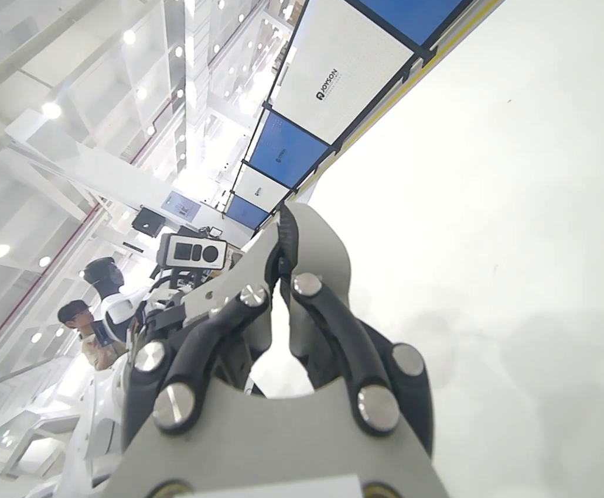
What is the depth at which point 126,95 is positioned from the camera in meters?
3.51

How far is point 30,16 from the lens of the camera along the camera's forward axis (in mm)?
2302

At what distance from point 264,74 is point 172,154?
8.494ft

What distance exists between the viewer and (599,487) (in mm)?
114

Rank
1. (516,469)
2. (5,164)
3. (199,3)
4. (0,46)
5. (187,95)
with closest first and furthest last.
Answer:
(516,469) < (0,46) < (5,164) < (199,3) < (187,95)

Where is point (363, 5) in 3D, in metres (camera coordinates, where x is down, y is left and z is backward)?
(-1.654, -0.416, -1.586)

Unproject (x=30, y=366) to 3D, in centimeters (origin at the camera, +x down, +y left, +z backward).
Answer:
(186.2, 438.8, -440.1)

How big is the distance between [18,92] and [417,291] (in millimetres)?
3933

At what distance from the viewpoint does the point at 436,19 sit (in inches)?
61.07

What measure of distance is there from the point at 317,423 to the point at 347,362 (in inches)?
0.60

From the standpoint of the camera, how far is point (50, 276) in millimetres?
3948

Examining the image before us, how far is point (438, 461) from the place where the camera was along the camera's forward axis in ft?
0.58

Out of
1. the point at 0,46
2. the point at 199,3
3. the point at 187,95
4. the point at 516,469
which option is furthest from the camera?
the point at 187,95

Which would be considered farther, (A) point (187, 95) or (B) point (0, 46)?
(A) point (187, 95)

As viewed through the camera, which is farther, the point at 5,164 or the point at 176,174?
the point at 176,174

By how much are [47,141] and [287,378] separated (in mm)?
3675

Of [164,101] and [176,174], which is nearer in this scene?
[164,101]

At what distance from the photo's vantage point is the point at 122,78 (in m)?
3.36

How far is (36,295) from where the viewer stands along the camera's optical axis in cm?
388.5

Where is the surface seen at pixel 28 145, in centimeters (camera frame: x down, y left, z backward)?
(-103.5, 270.0, -243.6)

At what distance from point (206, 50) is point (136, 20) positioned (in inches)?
63.93

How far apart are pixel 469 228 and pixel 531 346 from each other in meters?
0.10

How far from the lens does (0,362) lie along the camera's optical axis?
3.86 m
